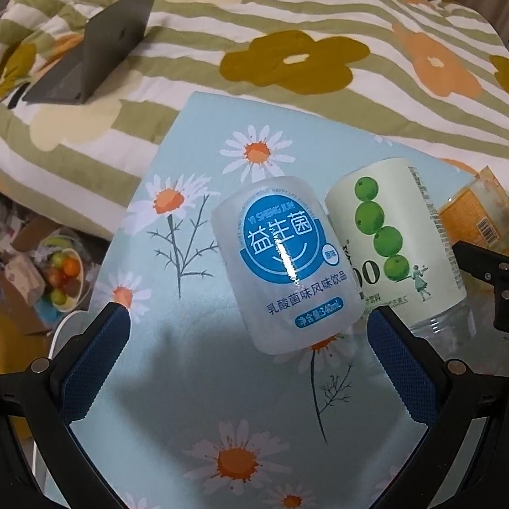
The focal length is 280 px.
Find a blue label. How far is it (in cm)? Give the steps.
Pixel: (283, 239)
Edges: (280, 283), (286, 196)
Apparent size = √((286 - 280)² + (283 - 196)²) = 87 px
True size ≈ 3.9 cm
Depth = focal length · true size / apparent size = 280 · 3.9 / 87 = 12.6 cm
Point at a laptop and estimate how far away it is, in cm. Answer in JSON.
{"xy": [116, 29], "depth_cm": 42.4}
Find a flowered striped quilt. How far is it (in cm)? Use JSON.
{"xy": [344, 48], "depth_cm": 49.1}
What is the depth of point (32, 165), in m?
0.483
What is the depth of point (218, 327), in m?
0.162
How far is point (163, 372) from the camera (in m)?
0.152
